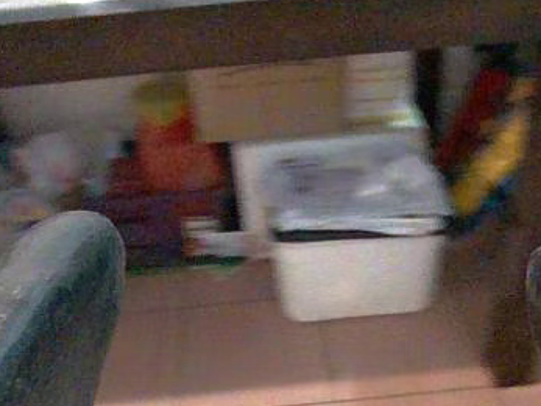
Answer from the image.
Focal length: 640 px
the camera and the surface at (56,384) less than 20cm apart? yes
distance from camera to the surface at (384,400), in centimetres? 108cm
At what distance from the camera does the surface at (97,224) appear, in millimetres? 92mm
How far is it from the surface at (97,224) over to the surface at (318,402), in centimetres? 106cm
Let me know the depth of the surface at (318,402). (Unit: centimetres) 109cm
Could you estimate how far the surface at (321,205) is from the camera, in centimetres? 113cm
